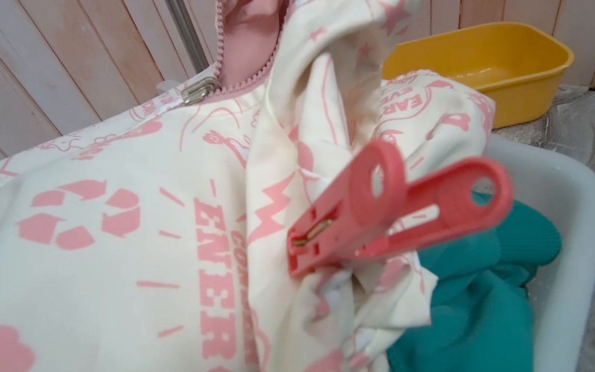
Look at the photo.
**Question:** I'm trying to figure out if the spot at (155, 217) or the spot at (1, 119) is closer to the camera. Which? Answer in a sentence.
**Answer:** The spot at (155, 217) is closest.

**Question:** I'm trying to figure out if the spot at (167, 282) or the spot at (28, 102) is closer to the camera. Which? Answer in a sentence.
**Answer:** The spot at (167, 282) is closest.

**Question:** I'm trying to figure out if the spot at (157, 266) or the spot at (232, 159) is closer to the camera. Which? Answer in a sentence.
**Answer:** The spot at (157, 266) is closest.

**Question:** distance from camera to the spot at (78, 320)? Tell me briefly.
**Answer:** Roughly 3.0 inches from the viewpoint.

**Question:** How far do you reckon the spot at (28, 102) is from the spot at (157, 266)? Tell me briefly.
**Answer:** Approximately 23.9 inches.

